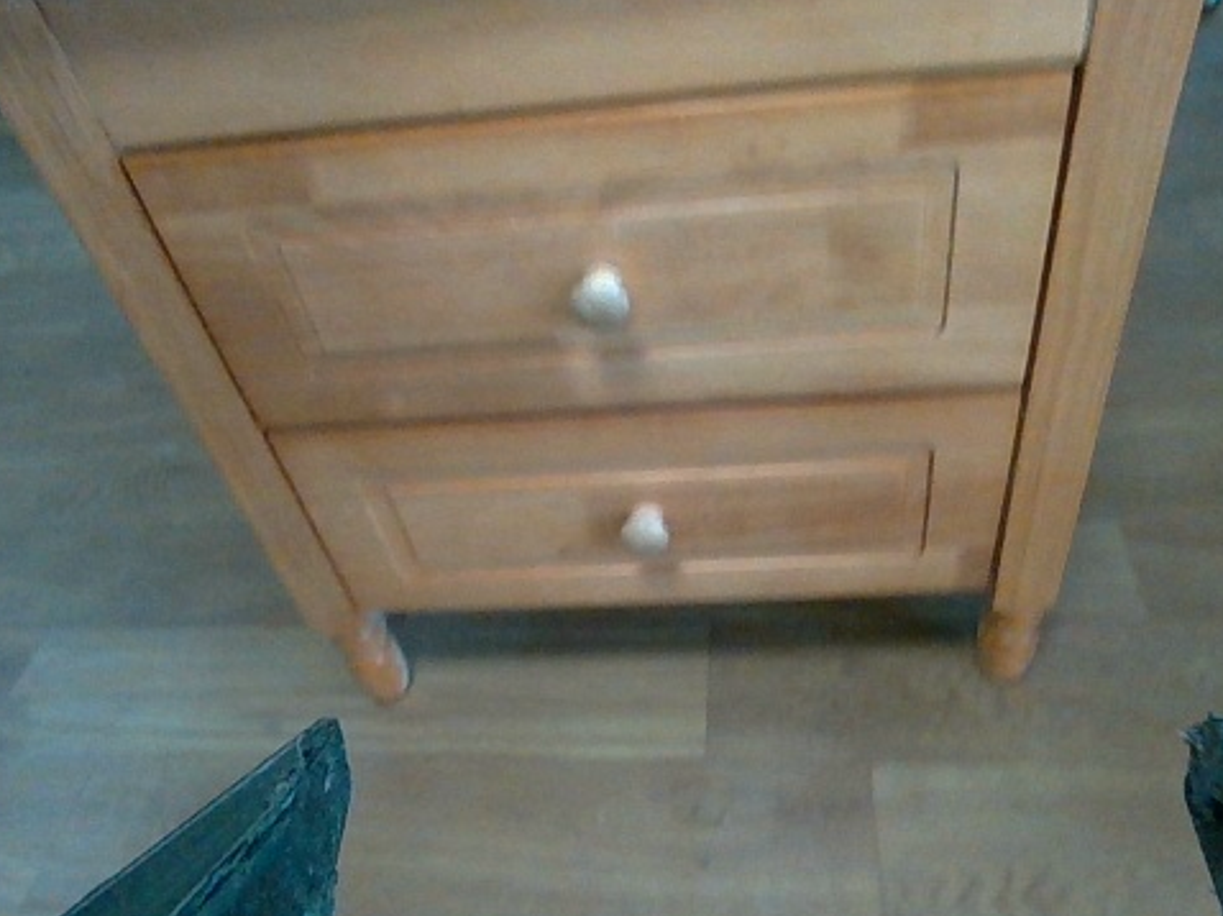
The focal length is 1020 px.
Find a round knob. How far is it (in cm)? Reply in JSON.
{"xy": [597, 298], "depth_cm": 42.9}
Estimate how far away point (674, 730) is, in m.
0.658
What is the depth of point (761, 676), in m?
0.679
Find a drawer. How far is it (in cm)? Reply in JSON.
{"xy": [796, 241], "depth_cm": 41.6}
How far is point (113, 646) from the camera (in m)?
0.770
